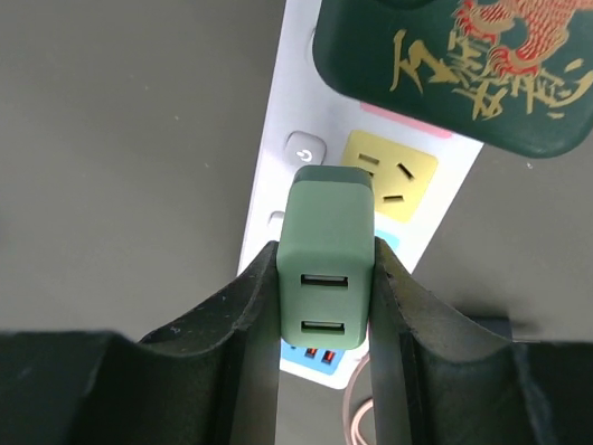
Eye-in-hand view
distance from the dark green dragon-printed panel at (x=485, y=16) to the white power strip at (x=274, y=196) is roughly 5 in
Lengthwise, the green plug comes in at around 2 in.
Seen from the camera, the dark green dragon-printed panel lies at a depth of 3 in.
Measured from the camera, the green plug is 5 in away.
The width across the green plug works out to 1 in.
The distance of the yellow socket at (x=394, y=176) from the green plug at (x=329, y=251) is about 2 in.
